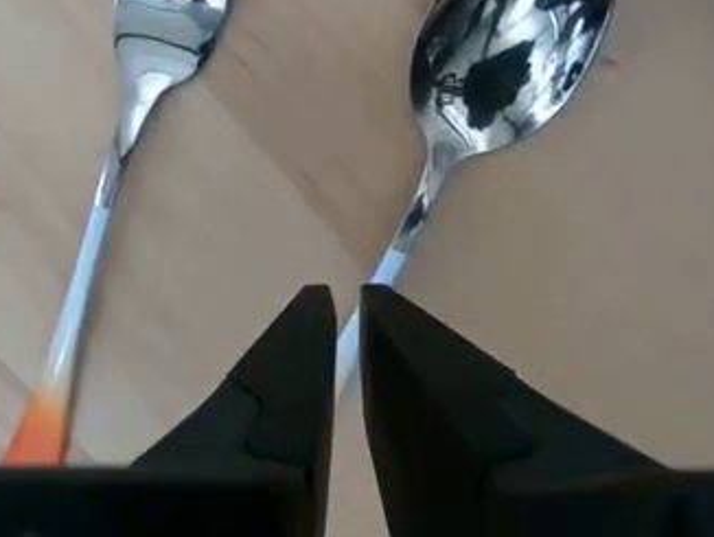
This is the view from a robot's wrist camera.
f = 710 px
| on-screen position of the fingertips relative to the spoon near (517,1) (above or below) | below |
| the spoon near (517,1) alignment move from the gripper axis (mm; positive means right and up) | 32, 43 |
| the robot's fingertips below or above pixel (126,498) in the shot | above |
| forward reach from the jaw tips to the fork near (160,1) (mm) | 67 |
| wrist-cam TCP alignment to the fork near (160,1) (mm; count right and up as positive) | -38, 41 |
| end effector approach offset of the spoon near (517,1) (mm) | 38 |
